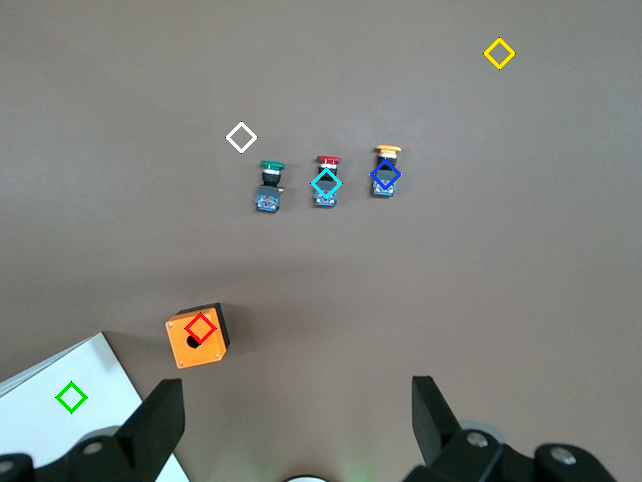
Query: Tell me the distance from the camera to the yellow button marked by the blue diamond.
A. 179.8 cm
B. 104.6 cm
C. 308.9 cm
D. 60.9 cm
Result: D.
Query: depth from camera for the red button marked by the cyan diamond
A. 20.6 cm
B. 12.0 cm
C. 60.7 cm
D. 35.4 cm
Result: C.
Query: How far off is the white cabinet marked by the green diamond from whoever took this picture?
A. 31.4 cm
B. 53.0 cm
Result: B.
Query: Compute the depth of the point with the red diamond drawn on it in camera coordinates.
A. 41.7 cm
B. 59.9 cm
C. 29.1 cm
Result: B.
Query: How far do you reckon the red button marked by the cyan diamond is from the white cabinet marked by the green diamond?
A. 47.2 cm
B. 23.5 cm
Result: A.
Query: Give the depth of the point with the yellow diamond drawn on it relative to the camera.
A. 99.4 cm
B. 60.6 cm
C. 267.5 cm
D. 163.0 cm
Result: B.
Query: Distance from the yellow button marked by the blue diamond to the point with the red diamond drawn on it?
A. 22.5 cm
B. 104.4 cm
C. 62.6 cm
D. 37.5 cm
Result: D.
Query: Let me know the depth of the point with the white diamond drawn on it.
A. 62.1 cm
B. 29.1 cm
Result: A.
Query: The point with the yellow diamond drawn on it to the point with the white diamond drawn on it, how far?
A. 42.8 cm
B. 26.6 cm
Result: A.
